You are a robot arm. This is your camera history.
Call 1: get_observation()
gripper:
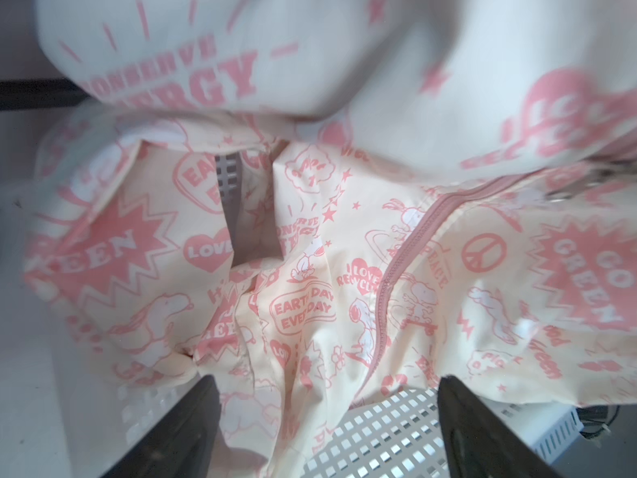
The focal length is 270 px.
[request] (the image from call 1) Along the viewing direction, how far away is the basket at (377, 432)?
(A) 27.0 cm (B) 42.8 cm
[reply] A
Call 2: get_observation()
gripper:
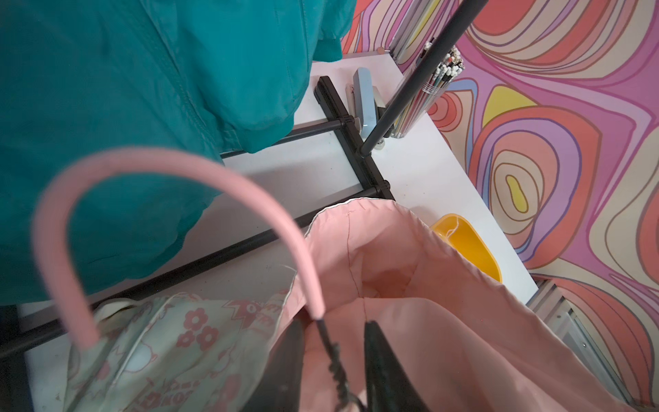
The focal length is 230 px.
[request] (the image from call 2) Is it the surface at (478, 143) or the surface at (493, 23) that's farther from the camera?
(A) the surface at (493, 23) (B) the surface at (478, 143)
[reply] B
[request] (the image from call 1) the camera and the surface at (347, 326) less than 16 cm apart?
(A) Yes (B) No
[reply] B
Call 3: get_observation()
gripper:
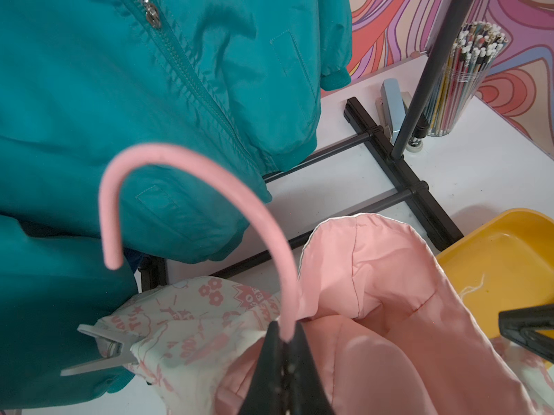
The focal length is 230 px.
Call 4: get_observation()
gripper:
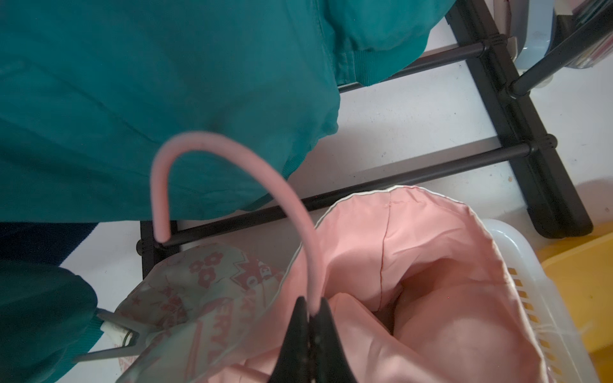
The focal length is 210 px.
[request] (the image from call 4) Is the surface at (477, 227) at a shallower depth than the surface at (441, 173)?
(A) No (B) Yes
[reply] B
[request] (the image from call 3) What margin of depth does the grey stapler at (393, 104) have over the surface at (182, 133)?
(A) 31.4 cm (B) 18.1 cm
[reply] A
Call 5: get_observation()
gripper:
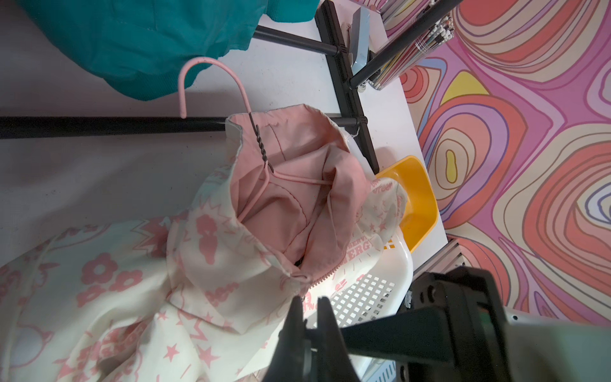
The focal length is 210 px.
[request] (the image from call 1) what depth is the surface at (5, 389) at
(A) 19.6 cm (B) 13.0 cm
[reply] A
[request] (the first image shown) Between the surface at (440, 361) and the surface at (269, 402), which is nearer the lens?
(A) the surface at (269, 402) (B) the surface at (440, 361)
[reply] A
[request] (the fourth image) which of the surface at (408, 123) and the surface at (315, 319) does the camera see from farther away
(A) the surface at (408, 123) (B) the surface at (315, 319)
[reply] A
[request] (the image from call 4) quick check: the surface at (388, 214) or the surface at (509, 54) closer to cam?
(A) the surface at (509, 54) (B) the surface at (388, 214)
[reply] B
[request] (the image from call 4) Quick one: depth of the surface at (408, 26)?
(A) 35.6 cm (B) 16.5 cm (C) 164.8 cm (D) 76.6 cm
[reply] B
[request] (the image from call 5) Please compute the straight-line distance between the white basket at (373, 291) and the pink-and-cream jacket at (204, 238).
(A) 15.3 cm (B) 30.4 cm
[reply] B
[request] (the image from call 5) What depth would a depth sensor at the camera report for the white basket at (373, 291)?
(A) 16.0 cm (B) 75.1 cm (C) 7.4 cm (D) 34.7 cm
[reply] D
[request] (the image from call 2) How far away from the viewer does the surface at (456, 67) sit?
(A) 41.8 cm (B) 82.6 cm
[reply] A
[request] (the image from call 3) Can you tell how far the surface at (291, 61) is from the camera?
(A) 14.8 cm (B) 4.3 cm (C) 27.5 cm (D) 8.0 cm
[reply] C
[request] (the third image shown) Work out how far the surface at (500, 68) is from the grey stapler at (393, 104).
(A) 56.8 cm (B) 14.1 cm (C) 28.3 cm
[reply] C
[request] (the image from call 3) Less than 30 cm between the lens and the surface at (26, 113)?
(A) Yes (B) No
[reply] A
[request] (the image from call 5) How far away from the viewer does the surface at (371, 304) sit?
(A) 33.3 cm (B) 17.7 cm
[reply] A
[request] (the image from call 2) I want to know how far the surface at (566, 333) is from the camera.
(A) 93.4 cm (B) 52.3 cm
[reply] B
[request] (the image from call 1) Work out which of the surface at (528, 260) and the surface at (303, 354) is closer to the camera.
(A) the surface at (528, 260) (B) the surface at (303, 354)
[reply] A
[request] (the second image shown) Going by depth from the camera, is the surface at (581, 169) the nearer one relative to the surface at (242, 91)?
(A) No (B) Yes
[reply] A
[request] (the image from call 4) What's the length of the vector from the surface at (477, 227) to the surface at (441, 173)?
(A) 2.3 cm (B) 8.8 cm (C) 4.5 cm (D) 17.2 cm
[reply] D
